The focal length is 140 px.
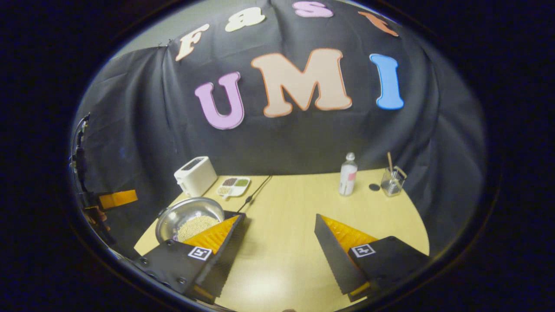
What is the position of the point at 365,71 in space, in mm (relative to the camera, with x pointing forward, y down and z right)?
(379, -417, 364)

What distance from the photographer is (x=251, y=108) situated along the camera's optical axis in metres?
0.56

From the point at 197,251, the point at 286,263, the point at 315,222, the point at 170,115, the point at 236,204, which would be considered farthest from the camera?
the point at 170,115

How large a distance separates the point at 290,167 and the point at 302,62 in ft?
1.81

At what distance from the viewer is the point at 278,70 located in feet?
1.49

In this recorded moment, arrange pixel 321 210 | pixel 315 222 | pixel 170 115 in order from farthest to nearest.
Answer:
pixel 170 115 > pixel 321 210 > pixel 315 222

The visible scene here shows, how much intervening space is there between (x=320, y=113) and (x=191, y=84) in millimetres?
685

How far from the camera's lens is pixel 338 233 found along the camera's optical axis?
0.10m

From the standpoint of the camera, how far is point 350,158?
0.45 meters

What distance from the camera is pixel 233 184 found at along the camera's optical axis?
67.9 centimetres

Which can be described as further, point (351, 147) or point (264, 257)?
point (351, 147)

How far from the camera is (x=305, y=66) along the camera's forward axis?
429 mm

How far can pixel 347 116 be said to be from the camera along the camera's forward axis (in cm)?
50.9

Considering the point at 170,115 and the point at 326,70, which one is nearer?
the point at 326,70

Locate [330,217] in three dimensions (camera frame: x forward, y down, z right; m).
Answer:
(0.425, 0.230, 0.182)

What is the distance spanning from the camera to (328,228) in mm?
105

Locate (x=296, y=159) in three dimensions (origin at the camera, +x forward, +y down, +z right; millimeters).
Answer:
(658, -1, 87)

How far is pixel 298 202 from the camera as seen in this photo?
527 mm

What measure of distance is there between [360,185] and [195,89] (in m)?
0.99

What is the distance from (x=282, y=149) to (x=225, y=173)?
40.1 cm

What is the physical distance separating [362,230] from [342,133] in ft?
1.46

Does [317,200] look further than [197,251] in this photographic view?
Yes

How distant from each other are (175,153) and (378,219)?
1.21m
